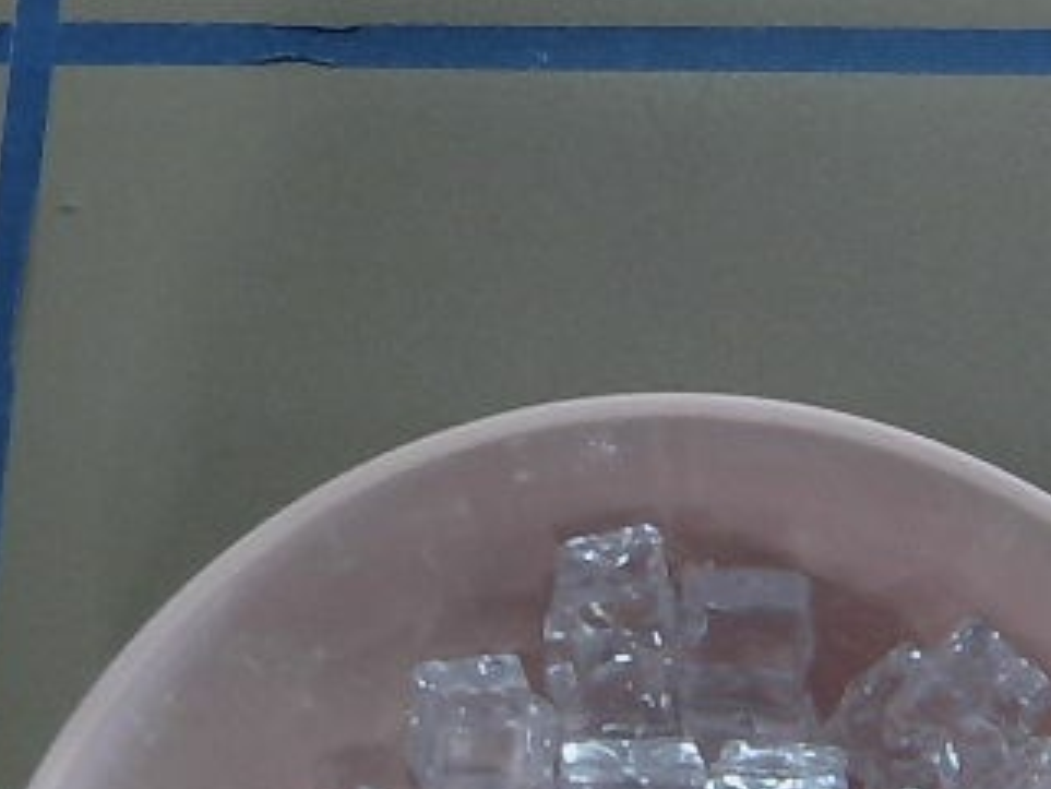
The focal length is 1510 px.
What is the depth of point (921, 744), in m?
0.259
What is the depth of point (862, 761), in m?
0.263
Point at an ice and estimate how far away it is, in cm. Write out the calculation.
Location: (613, 600)
Edge pixels: (544, 633), (672, 629)
Apparent size = √((672 − 544)² + (633 − 629)²) = 128 px
Physical size ≈ 2.3 cm
Distance = focal length × physical size ÷ apparent size = 1510 × 2.3 ÷ 128 = 27.1 cm
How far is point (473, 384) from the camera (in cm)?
31.9
